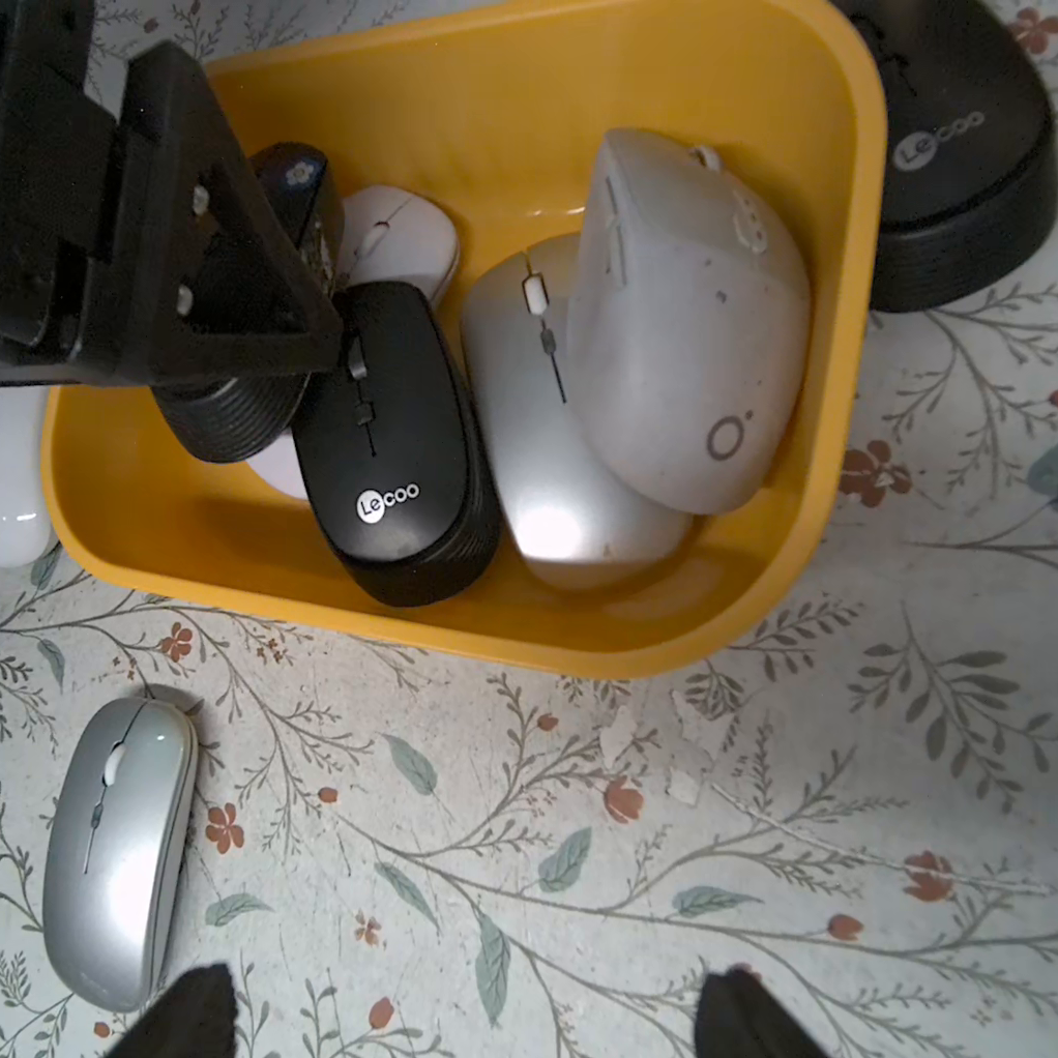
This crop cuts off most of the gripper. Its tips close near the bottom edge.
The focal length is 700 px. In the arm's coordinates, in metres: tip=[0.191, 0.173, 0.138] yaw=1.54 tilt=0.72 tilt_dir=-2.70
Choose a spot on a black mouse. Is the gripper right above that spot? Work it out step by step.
Black mouse: pixel (388, 437)
Where the gripper would land: (639, 854)
Gap right in the picture ≈ -0.067 m
Gap up in the picture ≈ 0.120 m
Picture right, in the arm's axes = (cos(yaw), sin(yaw)) = (cos(1.54), sin(1.54)) = (0.031, 1.000)
Picture up, in the arm's axes = (-sin(yaw), cos(yaw)) = (-1.000, 0.031)
Move = gap right × picture right + gap up × picture up = -0.067 × (0.031, 1.000) + 0.120 × (-1.000, 0.031) = (-0.122, -0.063) m
New position = tip + move = (0.191, 0.173) + (-0.122, -0.063) = (0.069, 0.110) m
Distance to move = √((-0.122)² + (-0.063)²) = 0.137 m
Lined up (within 0.02 m)? 0.137 ≥ 0.02, so no
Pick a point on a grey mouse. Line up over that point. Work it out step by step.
Grey mouse: pixel (133, 769)
Where the gripper would land: (639, 854)
Gap right in the picture ≈ -0.189 m
Gap up in the picture ≈ 0.021 m
Picture right, in the arm's axes = (cos(yaw), sin(yaw)) = (cos(1.54), sin(1.54)) = (0.031, 1.000)
Picture up, in the arm's axes = (-sin(yaw), cos(yaw)) = (-1.000, 0.031)
Move = gap right × picture right + gap up × picture up = -0.189 × (0.031, 1.000) + 0.021 × (-1.000, 0.031) = (-0.027, -0.188) m
New position = tip + move = (0.191, 0.173) + (-0.027, -0.188) = (0.164, -0.015) m
Distance to move = √((-0.027)² + (-0.188)²) = 0.190 m
Lined up before the move (within 0.02 m)? 0.190 ≥ 0.02, so no
